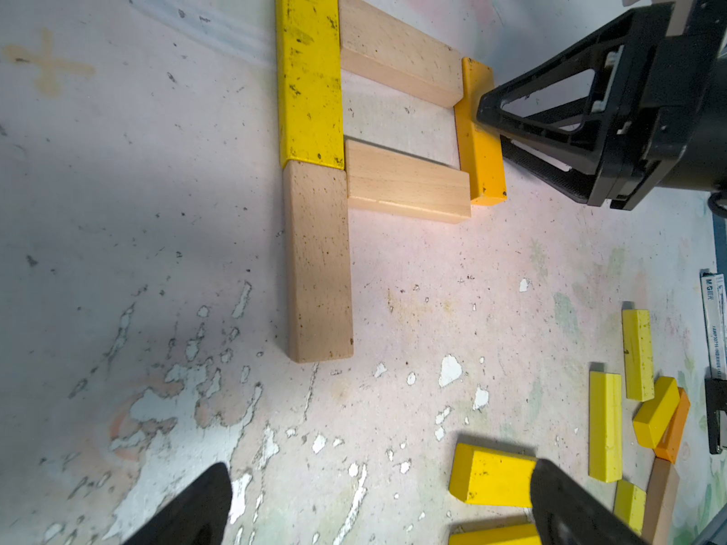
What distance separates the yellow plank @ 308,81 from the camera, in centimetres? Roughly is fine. The yellow plank @ 308,81 appears at a camera distance of 16 centimetres.
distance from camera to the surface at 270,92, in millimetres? Relative to the camera, the surface at 270,92 sits at a depth of 160 millimetres.
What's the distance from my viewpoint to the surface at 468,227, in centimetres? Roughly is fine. In camera coordinates, the surface at 468,227 has a depth of 22 centimetres.
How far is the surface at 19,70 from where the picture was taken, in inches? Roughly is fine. The estimated depth of the surface at 19,70 from the camera is 5 inches.
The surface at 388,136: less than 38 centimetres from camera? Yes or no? yes
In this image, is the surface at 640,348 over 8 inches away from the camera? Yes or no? yes
